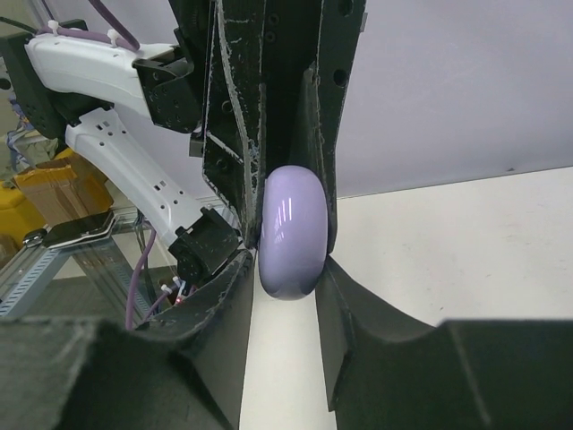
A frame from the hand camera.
[request] How far into the scene is the point at (201, 331), counting from the camera? No need to be exact. Reply in plain English.
[reply] Roughly 67 mm.
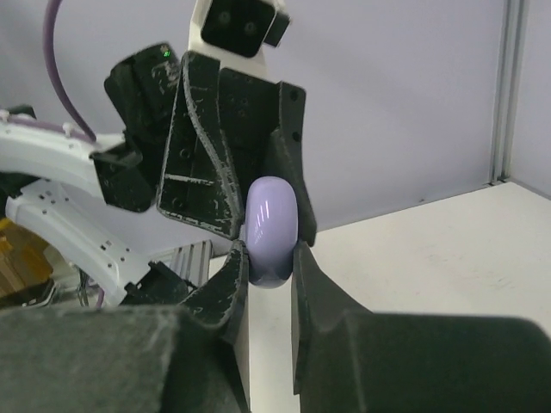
[request] How far into the scene is the point at (412, 291), counting from the camera? No need to be exact. Reply in plain English.
[reply] Roughly 528 mm.
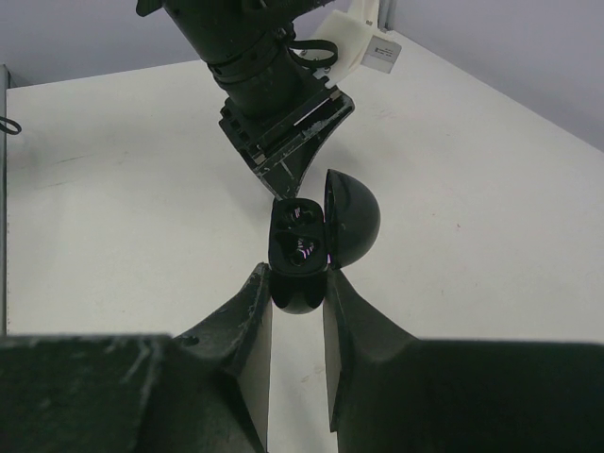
[request] How far into the scene is the point at (74, 177), counting from the camera? No need to be exact. Reply in plain English.
[reply] Roughly 402 mm.
